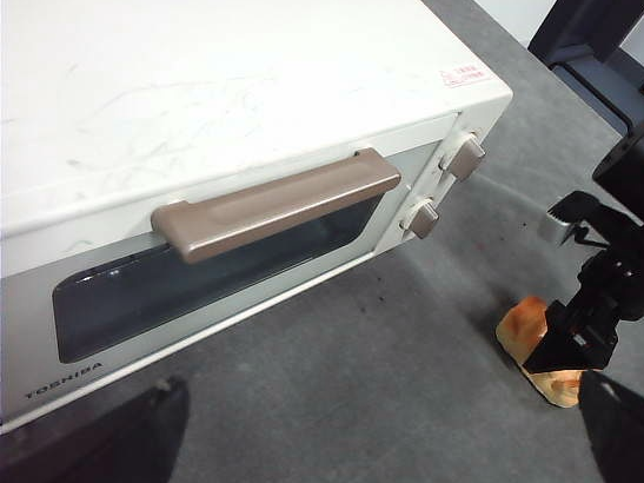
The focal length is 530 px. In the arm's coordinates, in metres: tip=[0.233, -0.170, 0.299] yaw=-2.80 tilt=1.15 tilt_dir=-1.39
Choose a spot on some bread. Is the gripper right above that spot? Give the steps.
Bread: pixel (520, 328)
Spot straight below the gripper: below the picture
Error right in the picture ≈ 0.215 m
Error up in the picture ≈ 0.234 m
Picture right, in the arm's axes = (cos(yaw), sin(yaw)) = (cos(-2.80), sin(-2.80)) = (-0.942, -0.335)
Picture up, in the arm's axes = (-sin(yaw), cos(yaw)) = (0.335, -0.942)
Move = error right × picture right + error up × picture up = 0.215 × (-0.942, -0.335) + 0.234 × (0.335, -0.942) = (-0.124, -0.292) m
Goal = tip + move = (0.233, -0.170) + (-0.124, -0.292) = (0.109, -0.462) m
Distance to move = √((-0.124)² + (-0.292)²) = 0.317 m
Lined up (within 0.02 m)? 0.317 ≥ 0.02, so no
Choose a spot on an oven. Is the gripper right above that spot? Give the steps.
Oven: pixel (213, 118)
Spot straight below the gripper: below the picture
Error right in the picture ≈ -0.069 m
Error up in the picture ≈ 0.161 m
Picture right, in the arm's axes = (cos(yaw), sin(yaw)) = (cos(-2.80), sin(-2.80)) = (-0.942, -0.335)
Picture up, in the arm's axes = (-sin(yaw), cos(yaw)) = (0.335, -0.942)
Move = error right × picture right + error up × picture up = -0.069 × (-0.942, -0.335) + 0.161 × (0.335, -0.942) = (0.119, -0.129) m
Goal = tip + move = (0.233, -0.170) + (0.119, -0.129) = (0.352, -0.299) m
Distance to move = √(0.119² + (-0.129)²) = 0.176 m
Lined up (within 0.02 m)? 0.176 ≥ 0.02, so no
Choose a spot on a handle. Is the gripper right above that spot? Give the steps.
Handle: pixel (277, 204)
Spot straight below the gripper: below the picture
Error right in the picture ≈ -0.032 m
Error up in the picture ≈ 0.132 m
Picture right, in the arm's axes = (cos(yaw), sin(yaw)) = (cos(-2.80), sin(-2.80)) = (-0.942, -0.335)
Picture up, in the arm's axes = (-sin(yaw), cos(yaw)) = (0.335, -0.942)
Move = error right × picture right + error up × picture up = -0.032 × (-0.942, -0.335) + 0.132 × (0.335, -0.942) = (0.074, -0.114) m
Goal = tip + move = (0.233, -0.170) + (0.074, -0.114) = (0.307, -0.284) m
Distance to move = √(0.074² + (-0.114)²) = 0.136 m
Lined up (within 0.02 m)? 0.136 ≥ 0.02, so no
